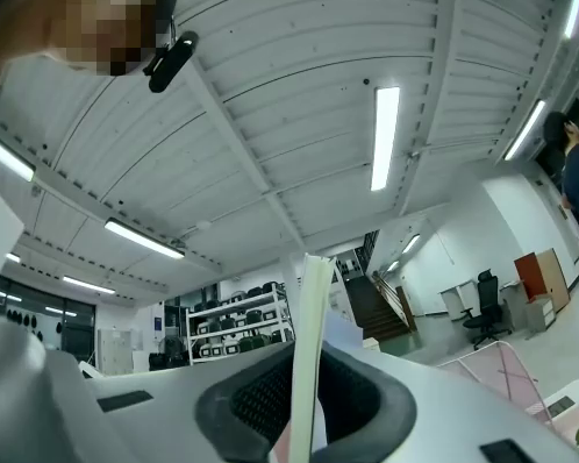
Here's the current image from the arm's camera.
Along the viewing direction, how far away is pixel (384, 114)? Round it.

118 centimetres

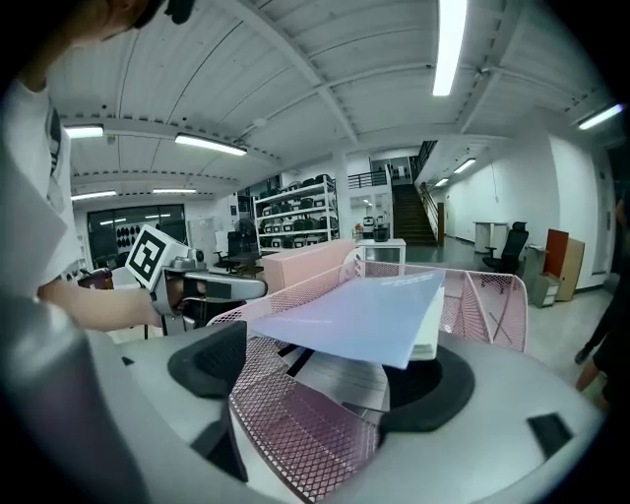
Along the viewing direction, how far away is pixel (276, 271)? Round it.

23 centimetres

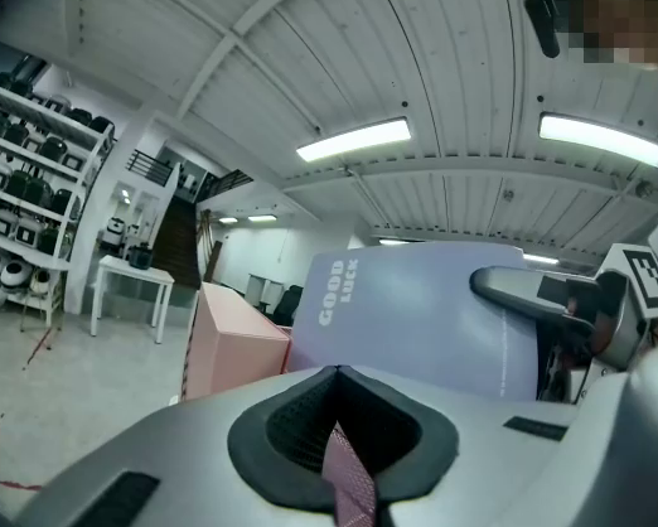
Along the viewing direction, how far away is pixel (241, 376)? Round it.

12 centimetres

